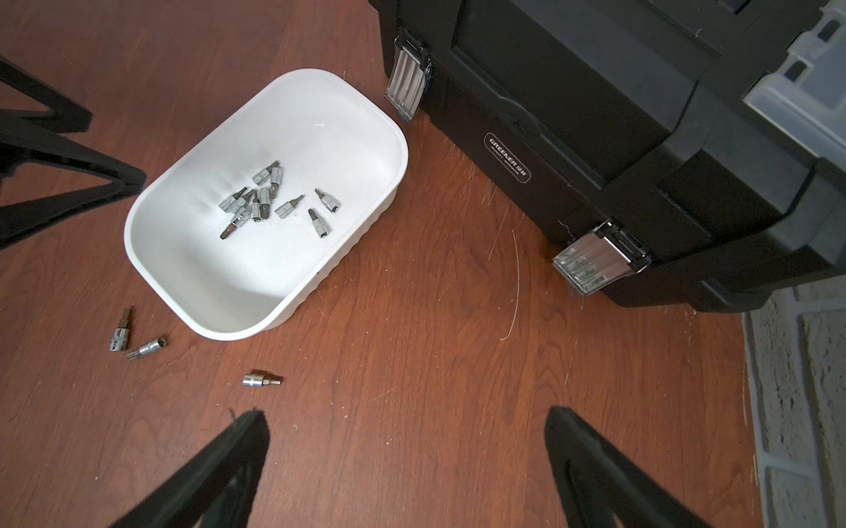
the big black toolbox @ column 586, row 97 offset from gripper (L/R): Right by 12 cm.
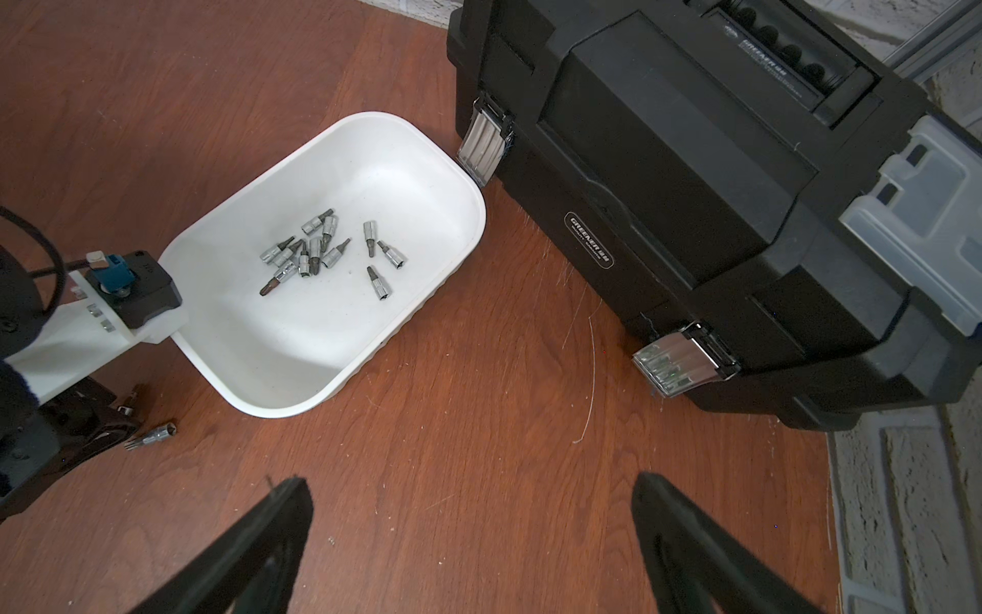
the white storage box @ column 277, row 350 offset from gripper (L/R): Left by 17 cm.
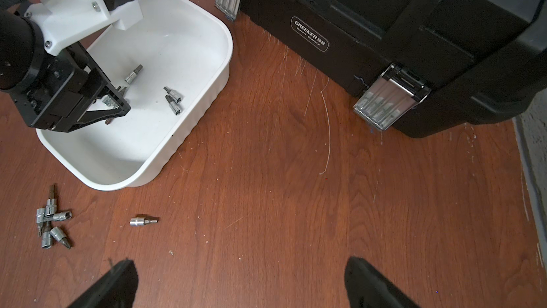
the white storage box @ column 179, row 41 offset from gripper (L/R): Left by 11 cm.
